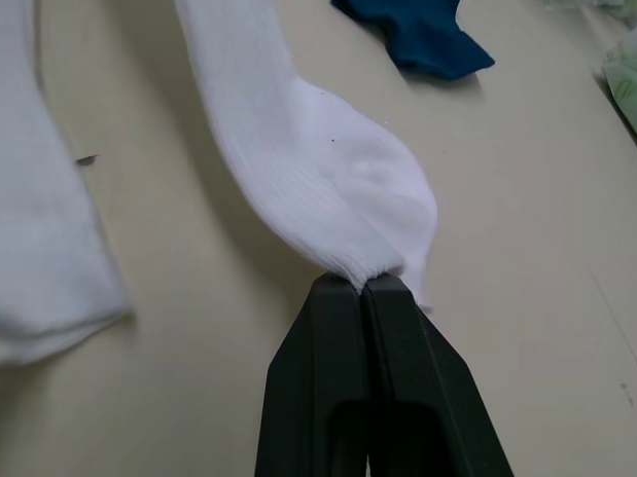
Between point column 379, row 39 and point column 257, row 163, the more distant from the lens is point column 379, row 39.
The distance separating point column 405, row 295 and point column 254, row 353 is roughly 4.6 cm.
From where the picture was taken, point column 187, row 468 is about 8.5 cm away.
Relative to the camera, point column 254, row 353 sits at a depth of 10.2 cm.
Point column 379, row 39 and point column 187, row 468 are 19.2 cm apart.
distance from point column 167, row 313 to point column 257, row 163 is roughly 4.7 cm
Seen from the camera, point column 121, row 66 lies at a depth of 11.9 cm.
